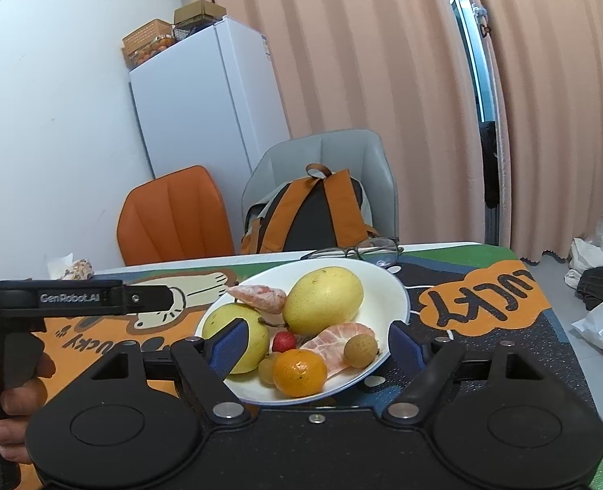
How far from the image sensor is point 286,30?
122.9 centimetres

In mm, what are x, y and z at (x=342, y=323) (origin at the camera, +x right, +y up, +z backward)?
(37, -71, -262)

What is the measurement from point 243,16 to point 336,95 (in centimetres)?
70.1

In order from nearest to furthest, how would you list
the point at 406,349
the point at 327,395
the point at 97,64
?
the point at 406,349 → the point at 327,395 → the point at 97,64

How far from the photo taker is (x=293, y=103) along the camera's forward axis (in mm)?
1392

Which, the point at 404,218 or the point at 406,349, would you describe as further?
the point at 404,218

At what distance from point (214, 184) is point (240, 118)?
26.8cm

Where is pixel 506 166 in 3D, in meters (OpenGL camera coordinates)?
(0.992, 0.395, -1.167)

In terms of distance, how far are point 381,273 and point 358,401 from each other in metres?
0.14

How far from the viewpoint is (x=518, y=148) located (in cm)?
110.3

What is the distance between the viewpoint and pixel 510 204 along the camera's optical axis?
1237 mm

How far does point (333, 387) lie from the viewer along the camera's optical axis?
0.675 ft

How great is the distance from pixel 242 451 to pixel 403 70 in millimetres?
1486

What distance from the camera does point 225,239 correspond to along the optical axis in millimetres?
1076

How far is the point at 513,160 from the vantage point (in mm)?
1145

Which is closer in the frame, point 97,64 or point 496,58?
point 97,64

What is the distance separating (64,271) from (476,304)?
0.85 m

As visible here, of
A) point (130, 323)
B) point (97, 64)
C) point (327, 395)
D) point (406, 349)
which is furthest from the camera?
point (97, 64)

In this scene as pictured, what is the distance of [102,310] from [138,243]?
1.06 metres

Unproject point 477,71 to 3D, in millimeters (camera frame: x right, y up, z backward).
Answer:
(876, 892, -1124)

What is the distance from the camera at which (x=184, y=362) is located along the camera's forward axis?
0.08m

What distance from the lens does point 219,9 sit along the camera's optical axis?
3.185ft

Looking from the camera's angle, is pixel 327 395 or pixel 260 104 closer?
pixel 327 395
